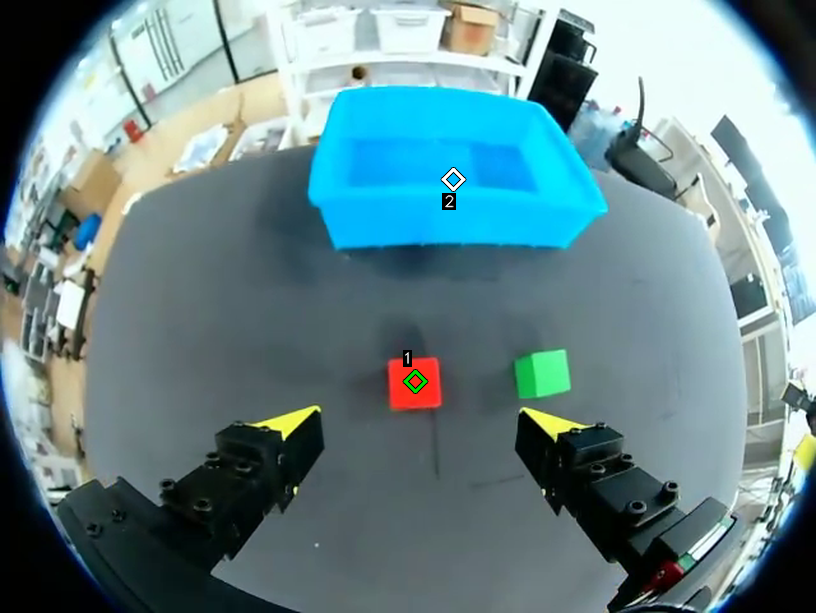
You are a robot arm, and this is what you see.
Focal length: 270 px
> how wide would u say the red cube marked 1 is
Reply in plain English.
It's about 32 mm across.
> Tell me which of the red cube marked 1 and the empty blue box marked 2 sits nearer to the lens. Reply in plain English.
Should be the red cube.
